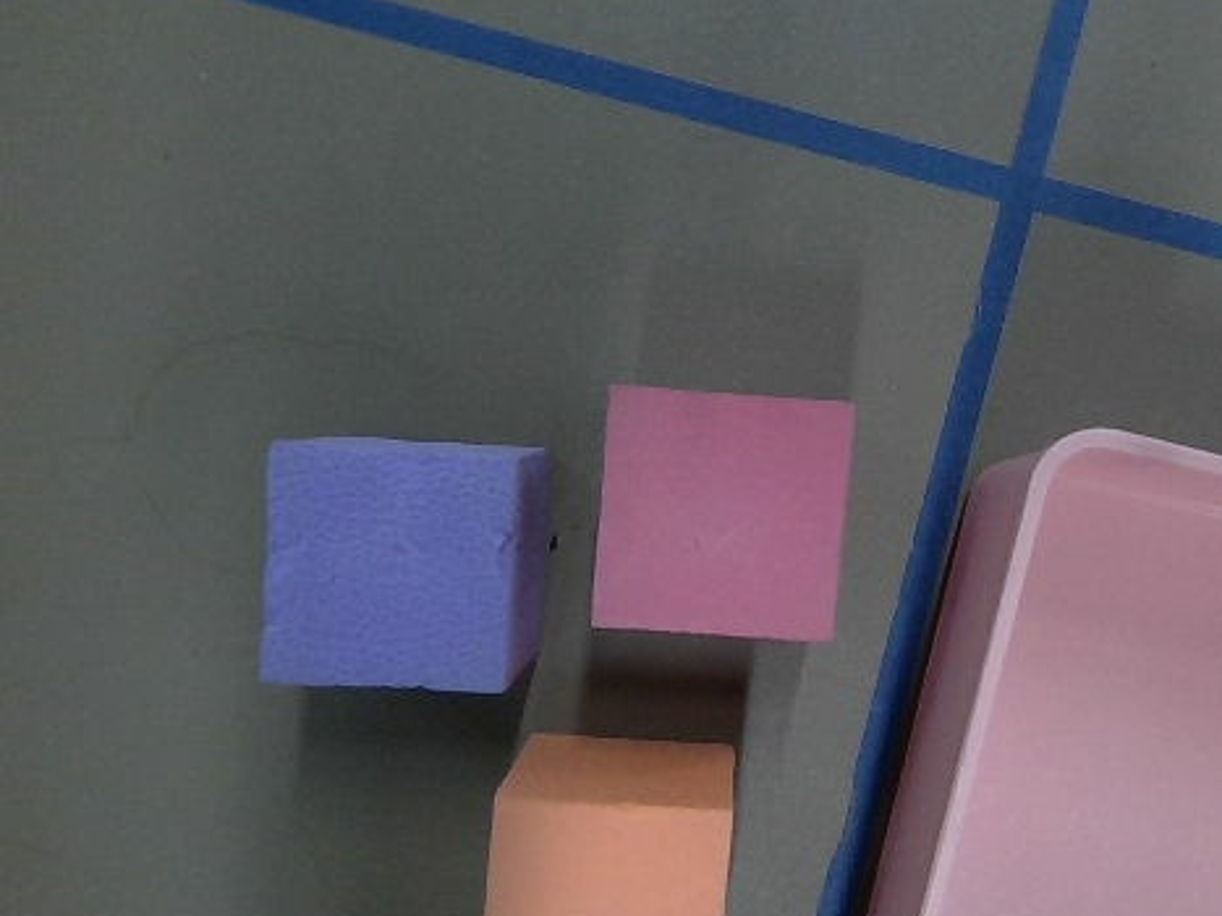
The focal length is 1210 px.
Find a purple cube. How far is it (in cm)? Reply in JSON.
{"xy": [404, 543], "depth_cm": 29.1}
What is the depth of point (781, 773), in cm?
36.2
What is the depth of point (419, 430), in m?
0.347
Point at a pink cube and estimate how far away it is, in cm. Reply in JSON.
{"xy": [723, 514], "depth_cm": 29.5}
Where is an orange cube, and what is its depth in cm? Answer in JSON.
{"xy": [613, 828], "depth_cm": 30.0}
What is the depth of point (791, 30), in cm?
34.5
